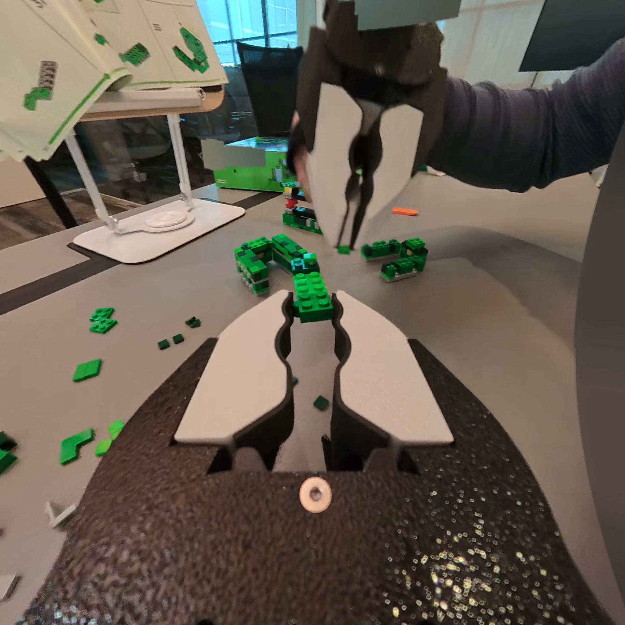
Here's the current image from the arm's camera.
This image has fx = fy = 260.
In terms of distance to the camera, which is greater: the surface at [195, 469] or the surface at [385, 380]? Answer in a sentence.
The surface at [385, 380] is deeper.
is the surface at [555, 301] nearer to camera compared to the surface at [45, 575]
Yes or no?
no
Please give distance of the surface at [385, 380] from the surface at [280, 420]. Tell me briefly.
Straight line: 1.3 in.
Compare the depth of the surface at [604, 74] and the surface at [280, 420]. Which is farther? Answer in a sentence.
It's the surface at [604, 74].
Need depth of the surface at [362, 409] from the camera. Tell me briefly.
About 2.7 in from the camera.
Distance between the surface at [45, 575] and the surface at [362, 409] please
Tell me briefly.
Looks like 6.9 in.
